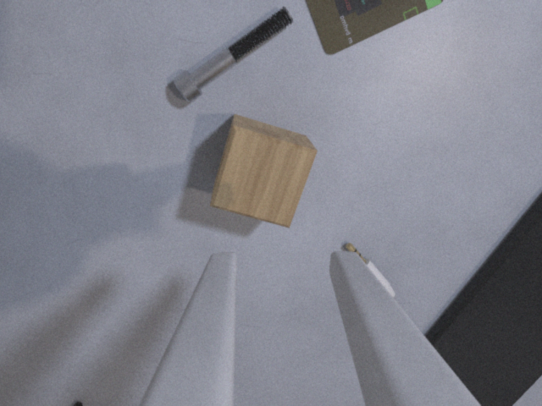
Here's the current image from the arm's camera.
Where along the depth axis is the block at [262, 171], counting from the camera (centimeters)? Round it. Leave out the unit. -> 17
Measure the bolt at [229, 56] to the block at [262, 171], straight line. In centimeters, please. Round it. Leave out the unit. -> 5
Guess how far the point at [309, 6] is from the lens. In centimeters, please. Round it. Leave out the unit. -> 18
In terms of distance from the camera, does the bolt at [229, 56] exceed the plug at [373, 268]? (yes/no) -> No.
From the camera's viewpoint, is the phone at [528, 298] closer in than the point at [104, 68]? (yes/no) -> No.
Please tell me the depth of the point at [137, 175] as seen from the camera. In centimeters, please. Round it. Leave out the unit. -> 20
